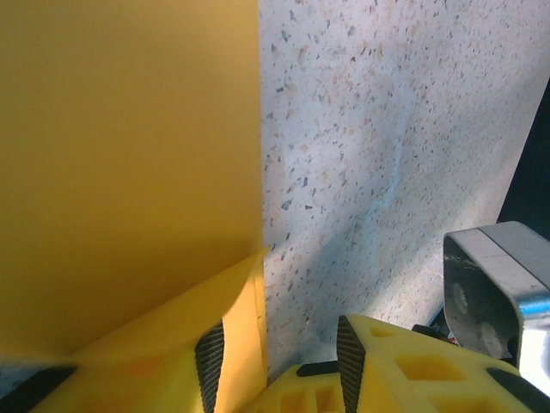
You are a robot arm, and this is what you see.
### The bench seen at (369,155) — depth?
0.132 metres

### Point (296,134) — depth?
0.096 metres

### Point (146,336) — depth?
0.073 metres

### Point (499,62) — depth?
0.226 metres

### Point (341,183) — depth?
0.124 metres

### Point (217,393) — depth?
0.105 metres

